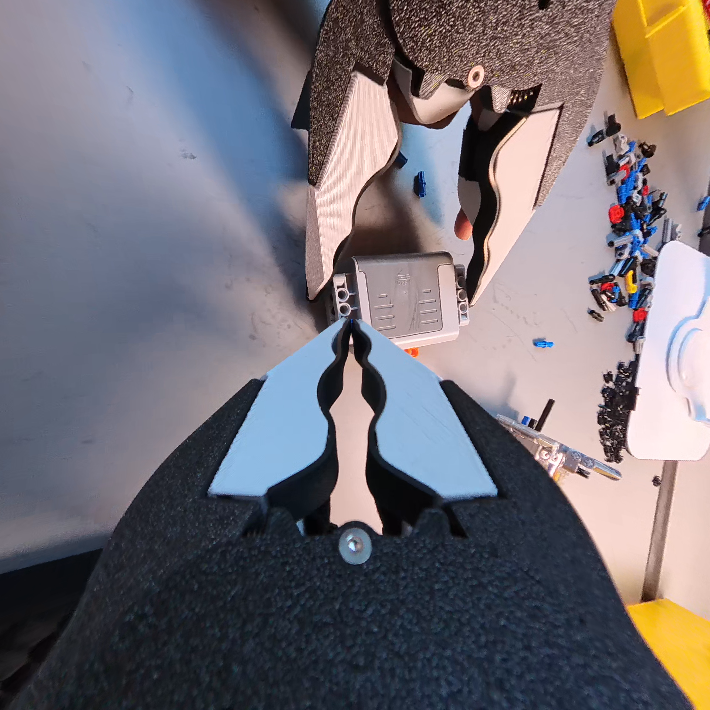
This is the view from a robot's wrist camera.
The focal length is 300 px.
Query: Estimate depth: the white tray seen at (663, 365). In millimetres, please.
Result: 313 mm
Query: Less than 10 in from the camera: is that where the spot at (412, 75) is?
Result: Yes
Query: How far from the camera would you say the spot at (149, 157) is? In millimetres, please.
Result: 151 mm
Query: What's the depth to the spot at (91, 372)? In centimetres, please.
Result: 14.9 cm
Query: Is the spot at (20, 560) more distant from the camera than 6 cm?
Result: Yes
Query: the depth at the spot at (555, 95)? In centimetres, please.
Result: 11.7 cm
